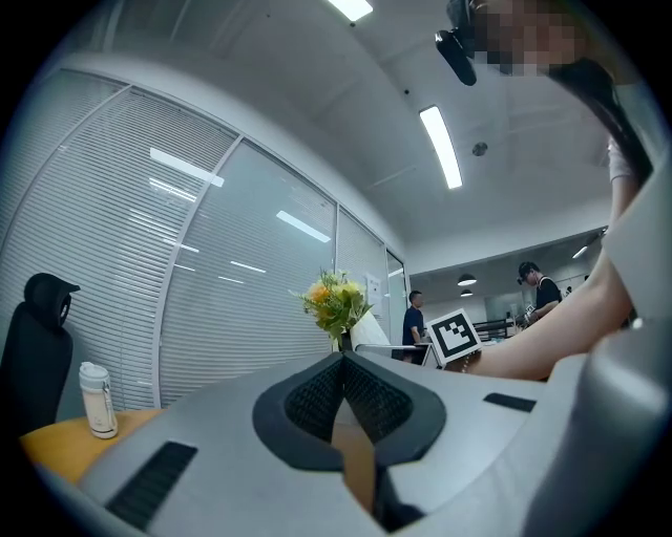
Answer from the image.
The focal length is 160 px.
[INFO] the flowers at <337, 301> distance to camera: 11.8 in
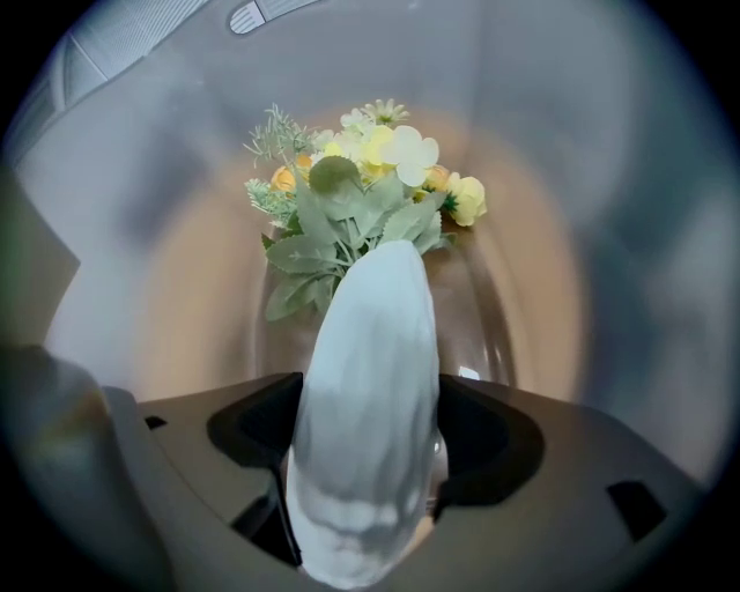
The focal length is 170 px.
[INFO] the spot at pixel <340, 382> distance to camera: 2.6 in
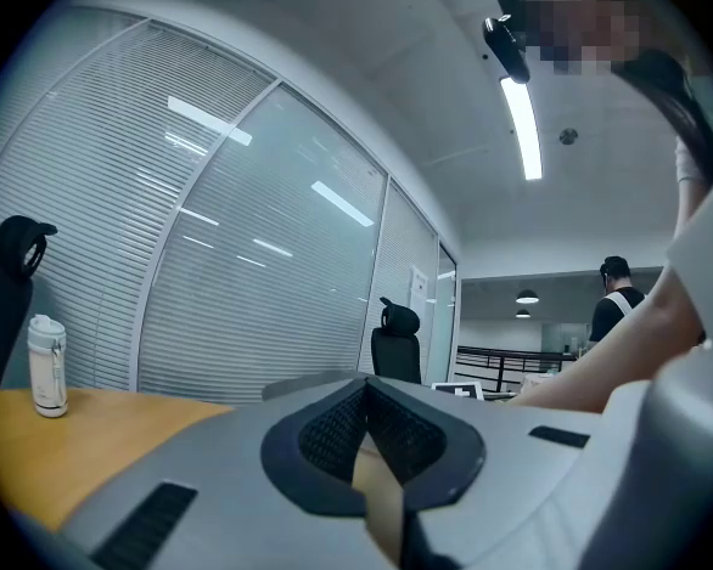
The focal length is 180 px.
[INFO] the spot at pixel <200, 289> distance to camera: 21.7 in
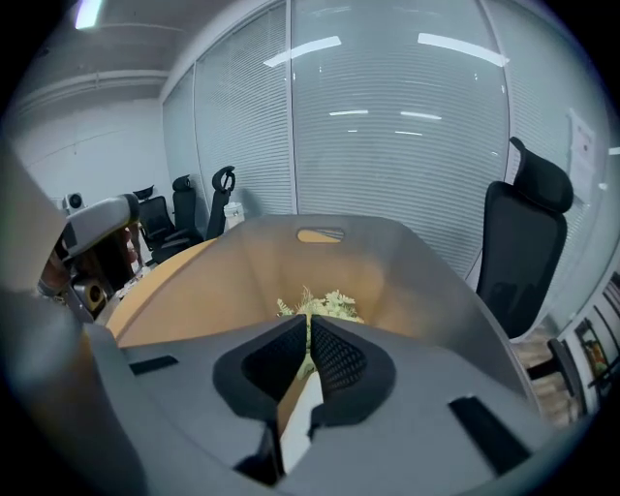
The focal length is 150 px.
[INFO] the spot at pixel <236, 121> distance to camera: 29.4 in
